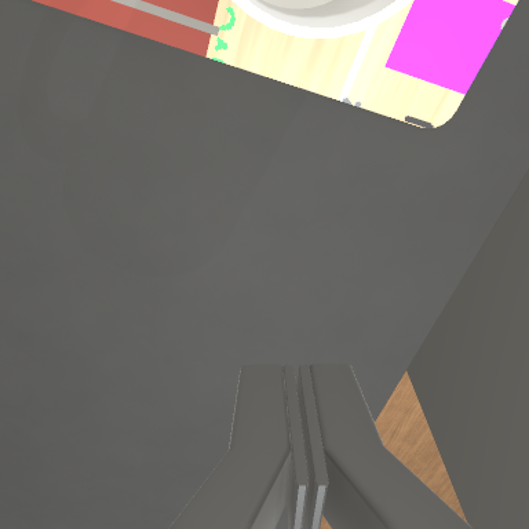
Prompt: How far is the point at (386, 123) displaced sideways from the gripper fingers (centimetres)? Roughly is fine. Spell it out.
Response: Right seven centimetres.

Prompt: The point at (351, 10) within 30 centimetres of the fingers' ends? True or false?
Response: True.

